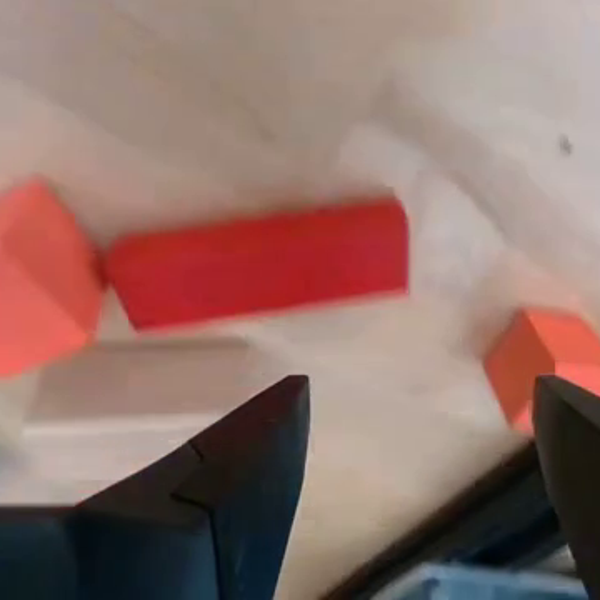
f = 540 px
Which object is closer to the gripper's fingertips, the smaller orange cube @ (550, 357) or the red bar @ (255, 262)? The red bar.
Judging by the photo, is the tan block @ (137, 387) left of the gripper fingertips or right of them? Left.
Starting from the tan block @ (137, 387), which way in the image do you go to reach the red bar @ (255, 262): up or down? Up.
